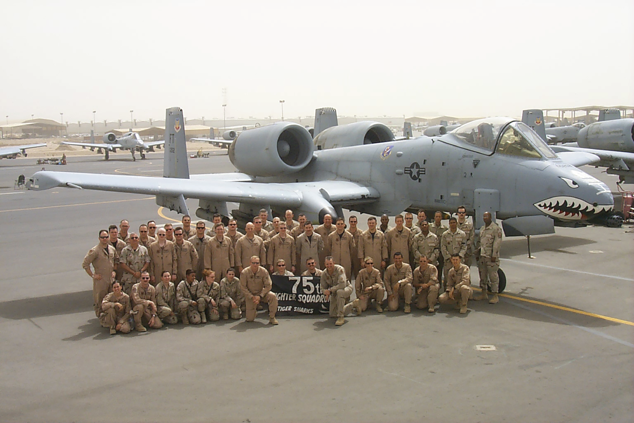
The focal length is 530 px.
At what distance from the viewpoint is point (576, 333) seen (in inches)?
283

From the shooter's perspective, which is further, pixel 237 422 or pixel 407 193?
pixel 407 193

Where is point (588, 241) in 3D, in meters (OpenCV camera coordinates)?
(6.99, 0.78, 13.59)

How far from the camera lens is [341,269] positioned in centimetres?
797

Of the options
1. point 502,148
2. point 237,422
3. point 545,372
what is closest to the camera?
point 237,422

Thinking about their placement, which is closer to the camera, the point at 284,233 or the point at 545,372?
the point at 545,372

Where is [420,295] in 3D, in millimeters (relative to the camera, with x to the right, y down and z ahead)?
(1627, 1324, 8297)

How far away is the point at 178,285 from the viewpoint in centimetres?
784

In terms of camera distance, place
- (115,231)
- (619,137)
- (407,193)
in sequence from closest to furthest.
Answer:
(115,231) → (407,193) → (619,137)

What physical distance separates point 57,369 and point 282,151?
356 inches

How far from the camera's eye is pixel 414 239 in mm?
8836

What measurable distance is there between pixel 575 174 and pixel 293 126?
7.05 metres

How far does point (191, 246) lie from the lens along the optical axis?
8.28 m

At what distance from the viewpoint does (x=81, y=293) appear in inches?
375

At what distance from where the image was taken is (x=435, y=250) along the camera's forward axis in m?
8.76

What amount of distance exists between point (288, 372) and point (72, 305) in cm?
466

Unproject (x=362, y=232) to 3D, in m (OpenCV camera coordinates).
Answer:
(0.76, 0.35, 8.80)

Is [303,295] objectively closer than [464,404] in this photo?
No

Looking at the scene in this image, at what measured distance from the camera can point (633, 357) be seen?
6.33m

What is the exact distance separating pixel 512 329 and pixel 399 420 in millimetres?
3199

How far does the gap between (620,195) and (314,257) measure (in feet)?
56.4

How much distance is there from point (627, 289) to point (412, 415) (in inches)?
247

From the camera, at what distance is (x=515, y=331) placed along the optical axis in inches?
286
